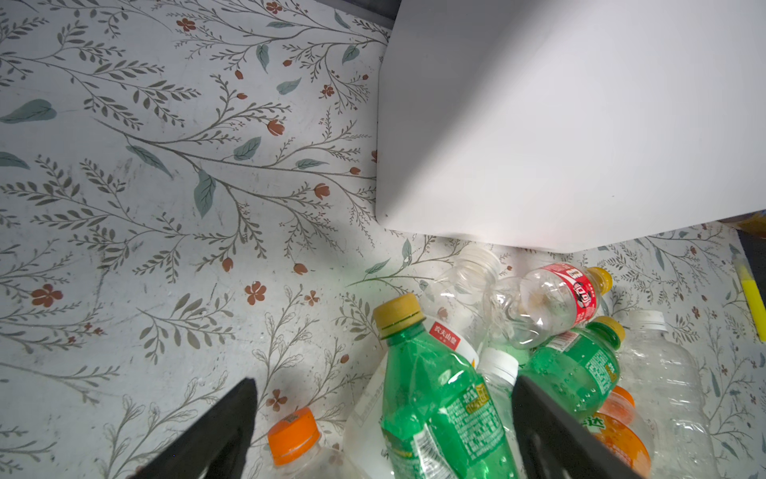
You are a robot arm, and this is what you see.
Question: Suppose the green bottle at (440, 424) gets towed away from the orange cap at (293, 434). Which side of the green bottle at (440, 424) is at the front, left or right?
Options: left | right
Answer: right

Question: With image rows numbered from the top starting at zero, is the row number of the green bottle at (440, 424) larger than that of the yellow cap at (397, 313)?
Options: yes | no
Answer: yes

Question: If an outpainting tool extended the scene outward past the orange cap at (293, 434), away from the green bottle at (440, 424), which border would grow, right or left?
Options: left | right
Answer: left

